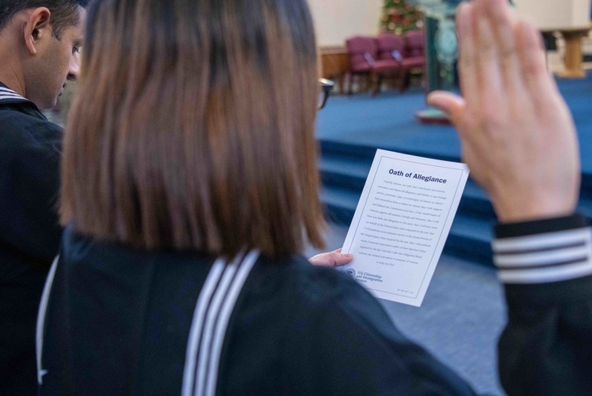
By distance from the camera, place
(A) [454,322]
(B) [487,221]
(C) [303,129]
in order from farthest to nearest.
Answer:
(B) [487,221] → (A) [454,322] → (C) [303,129]

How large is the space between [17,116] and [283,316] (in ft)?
2.22

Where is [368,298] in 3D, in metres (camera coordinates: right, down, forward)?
(0.07, 0.10, 0.65)

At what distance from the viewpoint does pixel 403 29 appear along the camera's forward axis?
10.5 meters

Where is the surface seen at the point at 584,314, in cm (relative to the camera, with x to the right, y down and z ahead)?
(23, 9, 55)

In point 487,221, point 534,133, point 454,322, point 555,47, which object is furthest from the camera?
point 555,47

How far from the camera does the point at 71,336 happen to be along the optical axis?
73 centimetres

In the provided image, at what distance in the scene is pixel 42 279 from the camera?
112 centimetres

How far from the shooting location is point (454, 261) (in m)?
3.76

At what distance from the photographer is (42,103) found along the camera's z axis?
131cm

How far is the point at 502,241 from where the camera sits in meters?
0.59

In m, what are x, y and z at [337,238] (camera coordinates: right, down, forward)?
(0.26, 0.26, 4.32)

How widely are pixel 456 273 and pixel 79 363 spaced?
3.04m

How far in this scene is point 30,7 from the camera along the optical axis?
1.20 meters

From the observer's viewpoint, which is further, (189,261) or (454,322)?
(454,322)

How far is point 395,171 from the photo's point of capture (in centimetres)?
105

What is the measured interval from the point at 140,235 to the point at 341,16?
11.1 meters

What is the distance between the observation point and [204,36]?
64 cm

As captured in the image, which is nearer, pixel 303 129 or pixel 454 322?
pixel 303 129

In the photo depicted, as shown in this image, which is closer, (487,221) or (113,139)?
(113,139)

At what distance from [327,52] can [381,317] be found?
32.8ft

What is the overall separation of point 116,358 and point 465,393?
34 centimetres

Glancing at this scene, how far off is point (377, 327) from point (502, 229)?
14 centimetres
